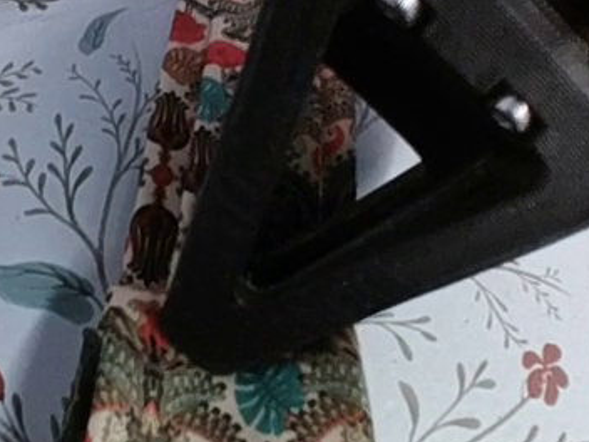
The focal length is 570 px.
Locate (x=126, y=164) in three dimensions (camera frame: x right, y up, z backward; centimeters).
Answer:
(-4.1, 1.4, -13.6)

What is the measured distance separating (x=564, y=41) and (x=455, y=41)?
0.015 meters

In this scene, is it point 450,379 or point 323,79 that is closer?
point 450,379

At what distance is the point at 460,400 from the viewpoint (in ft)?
0.437

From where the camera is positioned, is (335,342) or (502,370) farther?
(502,370)

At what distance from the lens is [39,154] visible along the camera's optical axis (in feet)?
0.424

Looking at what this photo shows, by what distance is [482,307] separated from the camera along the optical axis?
0.491 feet

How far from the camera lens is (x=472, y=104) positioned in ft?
0.268

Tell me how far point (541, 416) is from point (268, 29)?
0.122 metres

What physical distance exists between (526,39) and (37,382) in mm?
105

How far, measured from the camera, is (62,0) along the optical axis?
159mm

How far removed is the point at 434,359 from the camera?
137 mm

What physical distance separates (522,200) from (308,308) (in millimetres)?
37

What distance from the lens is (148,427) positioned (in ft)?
0.278

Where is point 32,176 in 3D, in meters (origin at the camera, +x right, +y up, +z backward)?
(-0.062, 0.011, -0.126)

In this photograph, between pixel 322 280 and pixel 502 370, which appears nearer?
pixel 322 280

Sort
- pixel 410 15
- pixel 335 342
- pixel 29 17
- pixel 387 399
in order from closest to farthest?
1. pixel 410 15
2. pixel 335 342
3. pixel 387 399
4. pixel 29 17

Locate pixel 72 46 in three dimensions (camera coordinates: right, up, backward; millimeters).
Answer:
(-63, 51, -150)

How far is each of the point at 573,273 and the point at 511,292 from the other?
3.0 cm

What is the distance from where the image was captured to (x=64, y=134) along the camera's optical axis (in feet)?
0.441

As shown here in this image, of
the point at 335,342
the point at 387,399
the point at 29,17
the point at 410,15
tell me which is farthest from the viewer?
the point at 29,17

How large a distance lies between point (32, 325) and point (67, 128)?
53mm

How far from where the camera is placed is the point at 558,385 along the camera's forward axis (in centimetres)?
14.5
